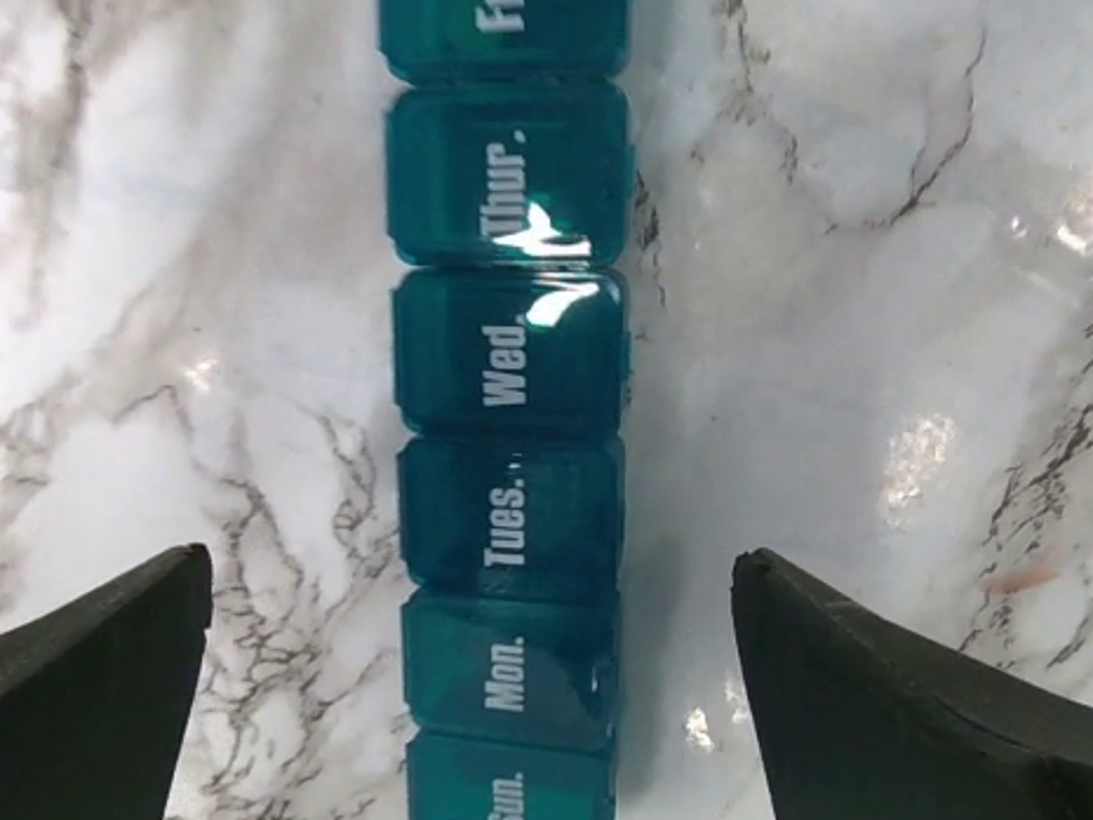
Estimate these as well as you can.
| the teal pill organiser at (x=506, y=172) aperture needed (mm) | 27 |
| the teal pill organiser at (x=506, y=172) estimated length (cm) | 4.0 |
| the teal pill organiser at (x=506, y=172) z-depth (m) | 0.144 |
